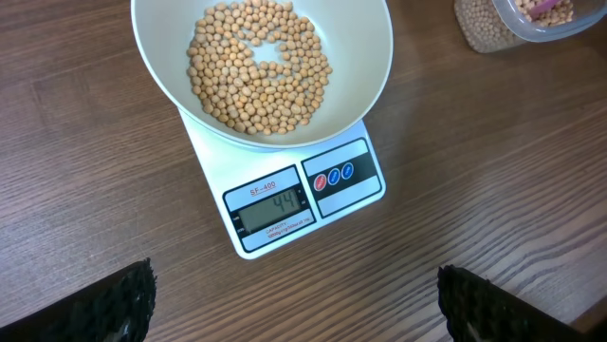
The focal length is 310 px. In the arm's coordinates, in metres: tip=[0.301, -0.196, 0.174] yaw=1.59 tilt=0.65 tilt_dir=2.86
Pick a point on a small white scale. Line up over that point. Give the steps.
Small white scale: pixel (285, 190)
Spot straight below the gripper: (257, 242)
Offset right in the image ≈ 0.023 m
Offset up in the image ≈ 0.046 m
Image right, in the arm's axes = (cos(yaw), sin(yaw)) = (cos(1.59), sin(1.59)) = (-0.019, 1.000)
Image up, in the arm's axes = (-sin(yaw), cos(yaw)) = (-1.000, -0.019)
Move = offset right × image right + offset up × image up = 0.023 × (-0.019, 1.000) + 0.046 × (-1.000, -0.019) = (-0.046, 0.022) m
Target = tip + move = (0.301, -0.196) + (-0.046, 0.022) = (0.255, -0.174) m
Length of the move = √((-0.046)² + 0.022²) = 0.051 m
Lined up before the move (within 0.02 m)? 0.051 ≥ 0.02, so no
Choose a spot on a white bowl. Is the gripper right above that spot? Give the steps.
White bowl: pixel (353, 24)
Spot straight below the gripper: (257, 242)
Offset right in the image ≈ 0.064 m
Offset up in the image ≈ 0.175 m
Image right, in the arm's axes = (cos(yaw), sin(yaw)) = (cos(1.59), sin(1.59)) = (-0.019, 1.000)
Image up, in the arm's axes = (-sin(yaw), cos(yaw)) = (-1.000, -0.019)
Move = offset right × image right + offset up × image up = 0.064 × (-0.019, 1.000) + 0.175 × (-1.000, -0.019) = (-0.176, 0.061) m
Target = tip + move = (0.301, -0.196) + (-0.176, 0.061) = (0.125, -0.135) m
Length of the move = √((-0.176)² + 0.061²) = 0.186 m
Lined up (within 0.02 m)? 0.186 ≥ 0.02, so no
